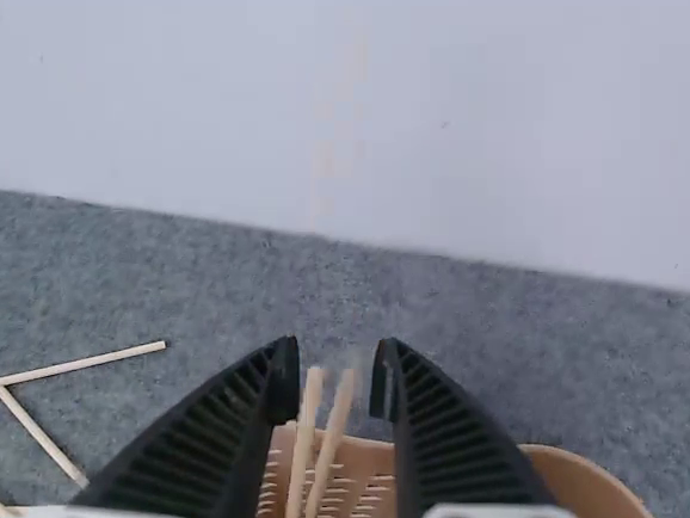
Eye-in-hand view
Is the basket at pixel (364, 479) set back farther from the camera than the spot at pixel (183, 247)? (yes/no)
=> No
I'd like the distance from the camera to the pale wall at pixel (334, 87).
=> Relative to the camera, the pale wall at pixel (334, 87) sits at a depth of 351mm.
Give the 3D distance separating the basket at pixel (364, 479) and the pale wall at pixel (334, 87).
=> The distance from the basket at pixel (364, 479) to the pale wall at pixel (334, 87) is 240mm.
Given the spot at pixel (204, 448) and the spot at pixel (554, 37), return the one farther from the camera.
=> Between the spot at pixel (204, 448) and the spot at pixel (554, 37), the more distant from the lens is the spot at pixel (554, 37).
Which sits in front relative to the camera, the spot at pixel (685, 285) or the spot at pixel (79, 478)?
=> From the camera's viewpoint, the closer of the spot at pixel (685, 285) and the spot at pixel (79, 478) is the spot at pixel (79, 478).
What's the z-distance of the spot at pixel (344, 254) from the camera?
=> The distance from the camera to the spot at pixel (344, 254) comes out to 453mm.
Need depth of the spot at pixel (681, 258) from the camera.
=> The scene depth at the spot at pixel (681, 258) is 443mm.
